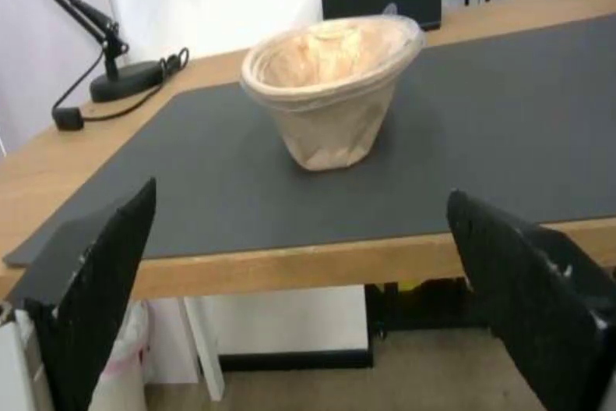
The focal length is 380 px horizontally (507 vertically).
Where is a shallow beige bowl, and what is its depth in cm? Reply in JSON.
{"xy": [331, 89], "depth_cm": 24.1}
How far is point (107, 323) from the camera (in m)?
0.095
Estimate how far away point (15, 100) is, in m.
0.945
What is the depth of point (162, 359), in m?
1.215
